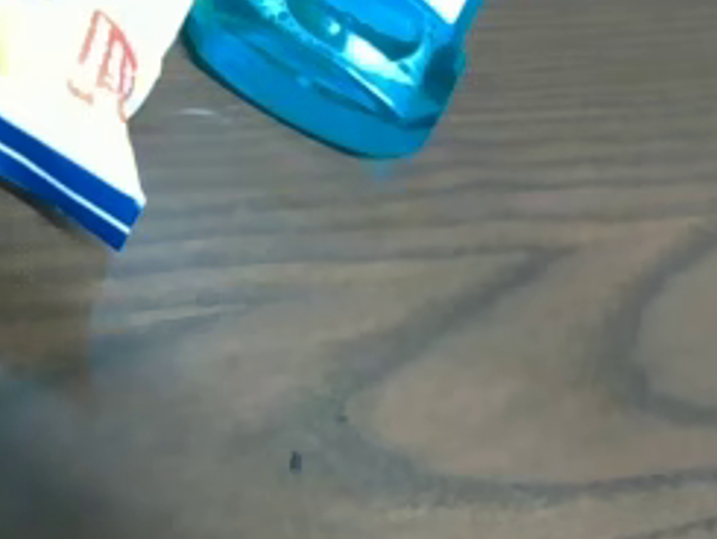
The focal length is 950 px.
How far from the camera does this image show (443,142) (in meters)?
0.300

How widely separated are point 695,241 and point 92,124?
8.03 inches

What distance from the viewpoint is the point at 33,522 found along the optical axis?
0.670 feet

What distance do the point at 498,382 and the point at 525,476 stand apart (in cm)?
2.7

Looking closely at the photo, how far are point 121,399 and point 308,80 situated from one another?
104 millimetres

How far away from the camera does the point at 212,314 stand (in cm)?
24.4

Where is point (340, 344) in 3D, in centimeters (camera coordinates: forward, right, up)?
(25.5, -0.5, -2.0)

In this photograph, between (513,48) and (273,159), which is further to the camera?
(513,48)

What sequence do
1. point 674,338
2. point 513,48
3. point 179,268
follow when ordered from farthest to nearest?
point 513,48 → point 674,338 → point 179,268

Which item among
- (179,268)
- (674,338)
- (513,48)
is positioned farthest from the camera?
(513,48)

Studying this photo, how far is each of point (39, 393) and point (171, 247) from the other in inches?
2.10

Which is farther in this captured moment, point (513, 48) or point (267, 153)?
point (513, 48)

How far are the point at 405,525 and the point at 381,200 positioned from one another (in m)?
0.095

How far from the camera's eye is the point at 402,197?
28.5 centimetres

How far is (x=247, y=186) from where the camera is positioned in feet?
0.873

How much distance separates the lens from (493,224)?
293 millimetres

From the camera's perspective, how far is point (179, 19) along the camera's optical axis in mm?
243

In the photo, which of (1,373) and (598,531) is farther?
(598,531)

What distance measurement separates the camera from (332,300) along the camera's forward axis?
260mm

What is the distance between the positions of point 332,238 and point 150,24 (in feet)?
0.251

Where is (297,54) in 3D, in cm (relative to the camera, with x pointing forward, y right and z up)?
(26.5, -1.8, 5.8)

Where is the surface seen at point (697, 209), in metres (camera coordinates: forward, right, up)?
(0.329, 0.112, 0.019)

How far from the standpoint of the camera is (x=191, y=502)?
0.220m
